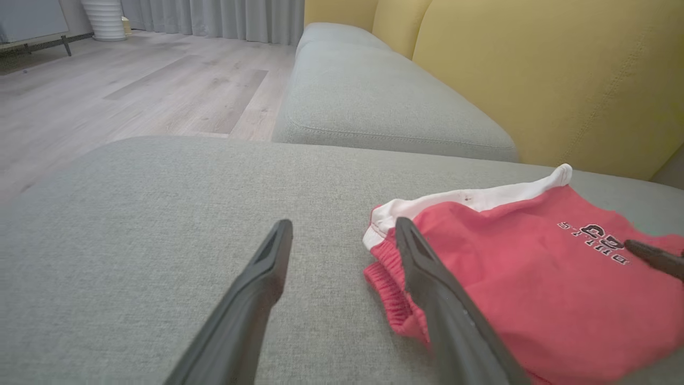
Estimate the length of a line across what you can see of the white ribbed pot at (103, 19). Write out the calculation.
Physical size ≈ 27.2 cm
Edge pixels: (90, 22), (121, 17)
Size in pixels = √((121 - 90)² + (22 - 17)²) = 31 px
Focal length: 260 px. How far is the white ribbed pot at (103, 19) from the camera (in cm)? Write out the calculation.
Depth = focal length × physical size / size in pixels = 260 × 27.2 / 31 = 228.1 cm
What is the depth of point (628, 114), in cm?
47.3
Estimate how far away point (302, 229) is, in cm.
22.2
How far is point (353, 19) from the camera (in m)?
2.328
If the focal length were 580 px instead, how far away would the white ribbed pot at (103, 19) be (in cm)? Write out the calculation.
Depth = focal length × physical size / size in pixels = 580 × 27.2 / 31 = 508.9 cm
